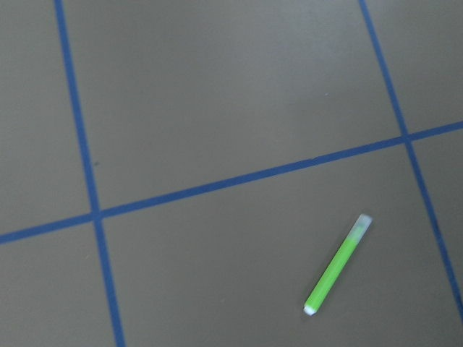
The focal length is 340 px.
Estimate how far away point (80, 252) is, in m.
0.380
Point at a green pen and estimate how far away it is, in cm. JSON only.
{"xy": [315, 299], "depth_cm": 38.7}
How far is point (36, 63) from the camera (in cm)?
40.8
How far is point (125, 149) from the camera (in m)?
0.404
